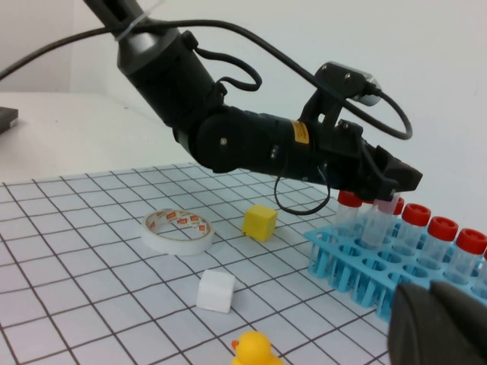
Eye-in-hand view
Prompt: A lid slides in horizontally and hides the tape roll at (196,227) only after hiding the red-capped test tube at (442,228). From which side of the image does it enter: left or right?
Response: Right.

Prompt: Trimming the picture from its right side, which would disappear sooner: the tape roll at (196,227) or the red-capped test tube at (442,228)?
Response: The red-capped test tube.

